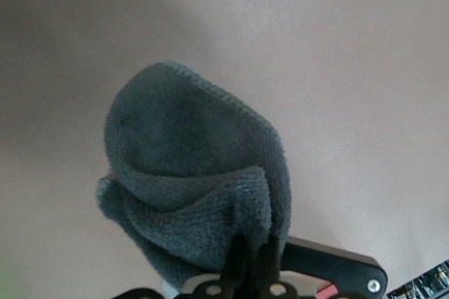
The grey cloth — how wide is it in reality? 8.8 cm
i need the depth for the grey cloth 16.3 cm
